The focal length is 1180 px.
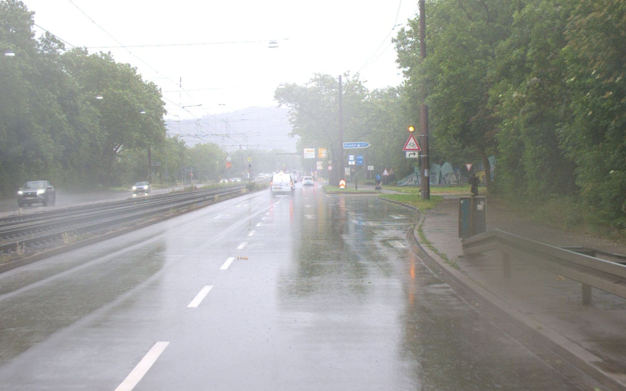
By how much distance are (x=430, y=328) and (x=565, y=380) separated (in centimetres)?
6044

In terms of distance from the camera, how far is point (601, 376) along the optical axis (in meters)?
8.94

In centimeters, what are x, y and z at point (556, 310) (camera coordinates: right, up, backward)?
(270, -127, -1306)

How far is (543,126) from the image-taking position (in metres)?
37.0

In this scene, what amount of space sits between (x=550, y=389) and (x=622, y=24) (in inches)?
611

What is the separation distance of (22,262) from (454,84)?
4365cm

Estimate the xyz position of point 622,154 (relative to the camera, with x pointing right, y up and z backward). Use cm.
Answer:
(637, 83, -2421)

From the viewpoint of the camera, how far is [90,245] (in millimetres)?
26284

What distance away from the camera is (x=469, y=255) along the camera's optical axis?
70.1 feet

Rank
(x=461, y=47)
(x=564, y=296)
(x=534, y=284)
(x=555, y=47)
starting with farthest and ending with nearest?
1. (x=461, y=47)
2. (x=555, y=47)
3. (x=534, y=284)
4. (x=564, y=296)

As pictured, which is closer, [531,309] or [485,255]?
[531,309]

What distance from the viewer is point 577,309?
13196 millimetres

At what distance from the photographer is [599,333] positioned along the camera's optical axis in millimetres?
10934

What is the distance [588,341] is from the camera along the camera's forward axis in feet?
34.8

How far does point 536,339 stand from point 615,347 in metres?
1.31

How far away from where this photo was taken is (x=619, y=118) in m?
23.8

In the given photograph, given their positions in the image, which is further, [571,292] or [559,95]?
[559,95]

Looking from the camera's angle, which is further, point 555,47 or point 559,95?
point 559,95

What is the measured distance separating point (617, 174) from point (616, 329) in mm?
14608

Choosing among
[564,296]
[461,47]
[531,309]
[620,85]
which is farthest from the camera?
[461,47]

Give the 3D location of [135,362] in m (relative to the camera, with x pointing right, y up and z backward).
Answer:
(-1.50, -1.40, -9.95)

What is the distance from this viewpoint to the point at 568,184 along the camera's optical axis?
3650cm

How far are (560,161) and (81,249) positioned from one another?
17.0m
